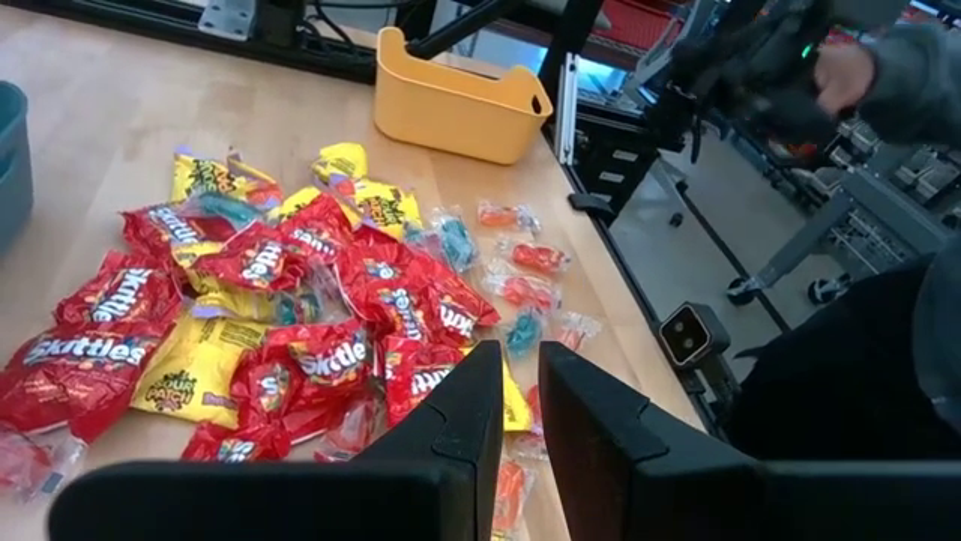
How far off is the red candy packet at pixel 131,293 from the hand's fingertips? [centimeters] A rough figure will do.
29 centimetres
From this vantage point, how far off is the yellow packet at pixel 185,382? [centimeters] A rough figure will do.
28 centimetres
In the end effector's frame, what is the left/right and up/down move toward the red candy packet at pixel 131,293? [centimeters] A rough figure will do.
left by 23 centimetres, down by 6 centimetres
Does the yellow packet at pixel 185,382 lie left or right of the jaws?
left
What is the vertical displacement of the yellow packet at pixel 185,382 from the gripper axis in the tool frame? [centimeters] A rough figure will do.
down by 10 centimetres
